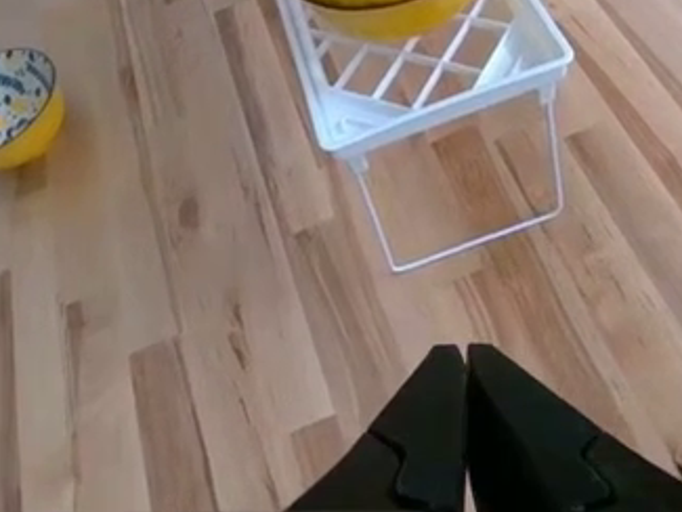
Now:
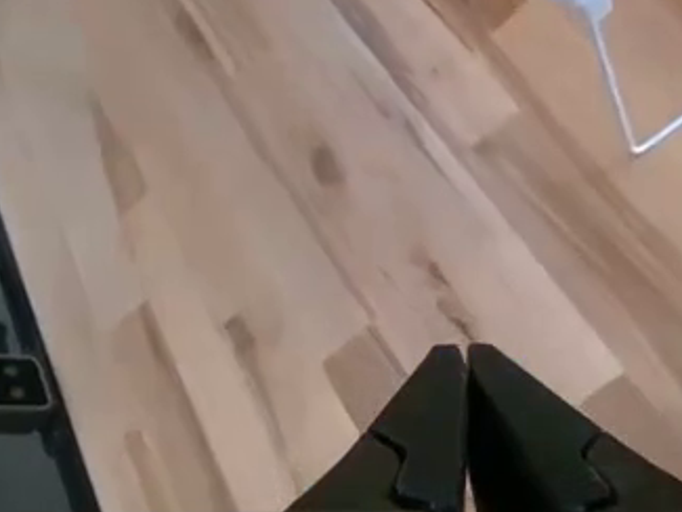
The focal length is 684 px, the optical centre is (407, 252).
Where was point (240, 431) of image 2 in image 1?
[44, 389]
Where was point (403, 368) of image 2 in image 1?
[189, 374]
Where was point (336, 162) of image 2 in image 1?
[198, 213]
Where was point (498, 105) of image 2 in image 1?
[322, 210]
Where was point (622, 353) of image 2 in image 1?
[337, 401]
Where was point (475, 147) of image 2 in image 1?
[296, 234]
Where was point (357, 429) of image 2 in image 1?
[136, 409]
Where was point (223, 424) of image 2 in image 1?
[33, 381]
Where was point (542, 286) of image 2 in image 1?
[304, 342]
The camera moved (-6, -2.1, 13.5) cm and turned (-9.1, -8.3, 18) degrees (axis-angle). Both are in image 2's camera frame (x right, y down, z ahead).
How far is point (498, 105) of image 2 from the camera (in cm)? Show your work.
Same point in image 1: (322, 210)
Lens distortion: small
With the camera's turn undone = (322, 210) rotated by (9.1, 8.3, -18) degrees = (393, 115)
Shift in x = 393 - 498 = -105 px
Pixels from centre = 393 - 407 = -14 px
Depth = (focal length × move right - pixels from centre × move ahead) / shift = (684 × (-6) - (-14) × 13.5) / (-105) = (-4104 - (-189)) / (-105) = -3915 / (-105) = 37.3 cm
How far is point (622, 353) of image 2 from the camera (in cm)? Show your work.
Same point in image 1: (337, 401)
Lens distortion: small
With the camera's turn undone = (337, 401) rotated by (9.1, 8.3, -18) degrees = (467, 290)
Shift in x = 467 - 622 = -155 px
Pixels from centre = 467 - 407 = 60 px
Depth = (focal length × move right - pixels from centre × move ahead) / shift = (684 × (-6) - 60 × 13.5) / (-155) = (-4104 - 810) / (-155) = -4914 / (-155) = 31.7 cm
